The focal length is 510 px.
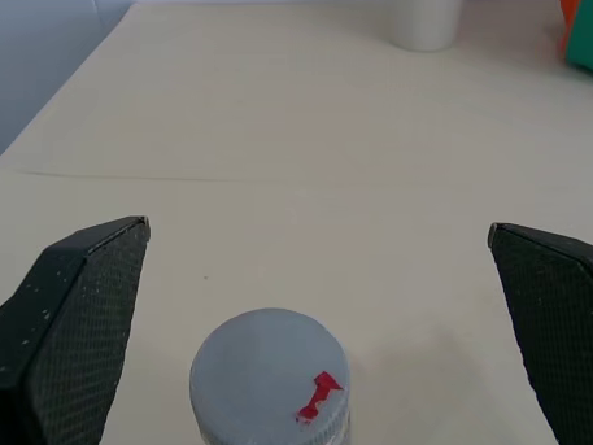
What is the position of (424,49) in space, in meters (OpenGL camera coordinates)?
(0.140, 0.189, -0.553)

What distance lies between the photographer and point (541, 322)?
85 mm

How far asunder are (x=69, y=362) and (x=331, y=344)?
0.337ft

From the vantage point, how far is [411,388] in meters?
0.257

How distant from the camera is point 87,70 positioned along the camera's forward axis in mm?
571

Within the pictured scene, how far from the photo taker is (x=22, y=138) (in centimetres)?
46.2

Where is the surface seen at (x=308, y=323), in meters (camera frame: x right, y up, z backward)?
(0.004, -0.032, -0.164)

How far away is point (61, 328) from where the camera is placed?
64mm

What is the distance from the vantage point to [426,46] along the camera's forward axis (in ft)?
1.810

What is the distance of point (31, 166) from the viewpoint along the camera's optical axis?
0.430m

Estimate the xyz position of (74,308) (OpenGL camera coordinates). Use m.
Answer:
(-0.029, -0.011, -0.067)

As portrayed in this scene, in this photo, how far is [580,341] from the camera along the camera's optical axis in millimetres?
75

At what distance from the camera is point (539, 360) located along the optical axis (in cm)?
8.6

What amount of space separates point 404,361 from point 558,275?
0.657 ft

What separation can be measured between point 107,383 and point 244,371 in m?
0.075

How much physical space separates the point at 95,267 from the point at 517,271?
72 mm

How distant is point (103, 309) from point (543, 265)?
0.070m

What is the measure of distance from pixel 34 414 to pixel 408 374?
22.9 centimetres
